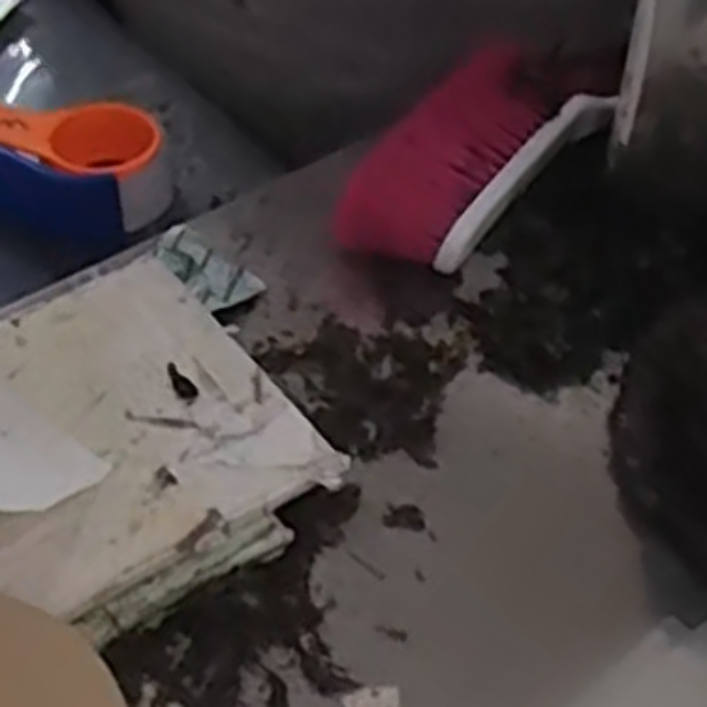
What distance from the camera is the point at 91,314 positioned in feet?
2.020

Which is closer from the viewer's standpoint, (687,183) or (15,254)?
(687,183)

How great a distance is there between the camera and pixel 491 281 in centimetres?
68.3

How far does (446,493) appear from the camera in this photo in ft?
1.866

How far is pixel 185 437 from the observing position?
1.823ft

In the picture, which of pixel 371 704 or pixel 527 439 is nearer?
pixel 371 704

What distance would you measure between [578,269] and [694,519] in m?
0.161

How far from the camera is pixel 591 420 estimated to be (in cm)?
60.7

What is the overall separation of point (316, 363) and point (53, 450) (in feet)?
0.480

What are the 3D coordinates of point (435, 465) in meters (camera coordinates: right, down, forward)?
(0.039, 0.053, 0.580)

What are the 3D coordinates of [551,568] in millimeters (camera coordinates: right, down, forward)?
(90, 97, 552)

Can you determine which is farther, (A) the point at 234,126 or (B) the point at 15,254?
(A) the point at 234,126

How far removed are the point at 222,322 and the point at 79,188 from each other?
0.800 ft

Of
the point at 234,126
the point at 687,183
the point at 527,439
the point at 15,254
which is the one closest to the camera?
the point at 527,439

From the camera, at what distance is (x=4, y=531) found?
19.99 inches

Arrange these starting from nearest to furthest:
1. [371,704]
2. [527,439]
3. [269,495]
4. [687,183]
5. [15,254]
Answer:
[371,704]
[269,495]
[527,439]
[687,183]
[15,254]

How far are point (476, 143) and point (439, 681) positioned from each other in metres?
0.327

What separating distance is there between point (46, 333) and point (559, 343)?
0.862 feet

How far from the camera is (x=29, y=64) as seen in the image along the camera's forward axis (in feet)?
3.306

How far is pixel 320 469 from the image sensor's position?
549 mm

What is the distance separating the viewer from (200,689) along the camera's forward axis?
0.495 metres

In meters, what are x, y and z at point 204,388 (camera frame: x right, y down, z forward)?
(-0.072, 0.017, 0.579)

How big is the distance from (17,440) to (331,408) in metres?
0.154
